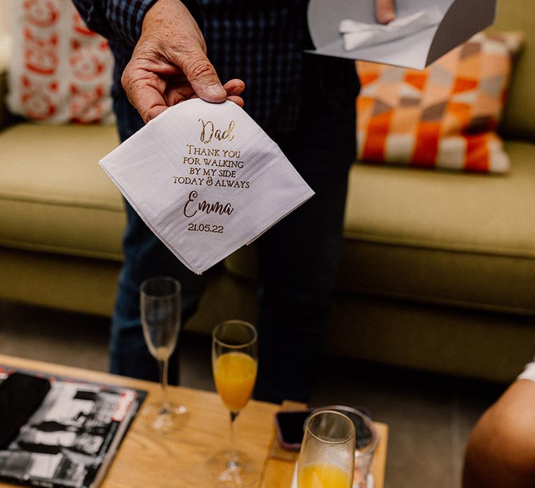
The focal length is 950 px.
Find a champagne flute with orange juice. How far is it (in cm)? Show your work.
Pixel: (233, 395)
Edge pixels: (233, 486), (235, 320)
Apparent size = √((235 - 233)² + (486 - 320)²) = 166 px
Actual size ≈ 22.4 cm
Depth = focal length × actual size / apparent size = 950 × 22.4 / 166 = 128.2 cm
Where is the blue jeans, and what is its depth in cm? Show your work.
Pixel: (277, 252)
Edge pixels: (174, 383), (355, 79)
Apparent size = √((355 - 174)² + (383 - 79)²) = 354 px
Actual size ≈ 60.9 cm
Depth = focal length × actual size / apparent size = 950 × 60.9 / 354 = 163.4 cm
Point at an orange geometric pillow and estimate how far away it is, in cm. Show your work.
Pixel: (439, 109)
Edge pixels: (358, 141), (508, 81)
Apparent size = √((508 - 358)² + (141 - 81)²) = 162 px
Actual size ≈ 34.5 cm
Depth = focal length × actual size / apparent size = 950 × 34.5 / 162 = 202.3 cm
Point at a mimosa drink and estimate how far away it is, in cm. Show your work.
Pixel: (235, 378)
Edge pixels: (235, 352), (235, 411)
Apparent size = 411 - 352 = 59 px
Actual size ≈ 7.9 cm
Depth = focal length × actual size / apparent size = 950 × 7.9 / 59 = 127.2 cm
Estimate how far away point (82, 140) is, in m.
2.11
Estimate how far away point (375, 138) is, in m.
2.01
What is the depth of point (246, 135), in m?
1.02
